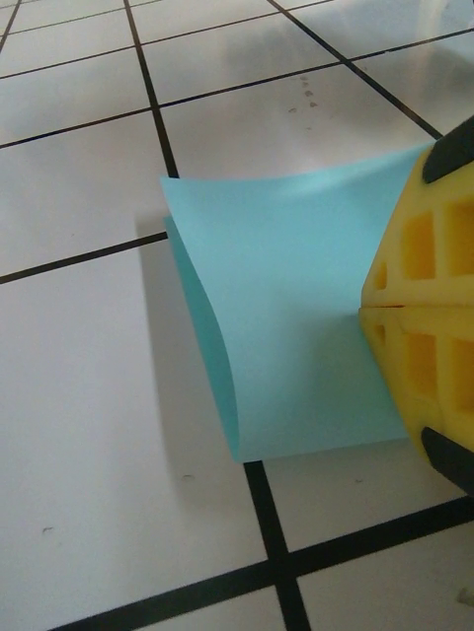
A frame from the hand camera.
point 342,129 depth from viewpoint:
16 cm
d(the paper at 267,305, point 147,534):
6 cm
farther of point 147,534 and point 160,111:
point 160,111
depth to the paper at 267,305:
10 cm
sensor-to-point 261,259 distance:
11 cm
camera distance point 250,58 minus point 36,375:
11 cm
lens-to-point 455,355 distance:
6 cm
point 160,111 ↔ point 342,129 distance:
9 cm
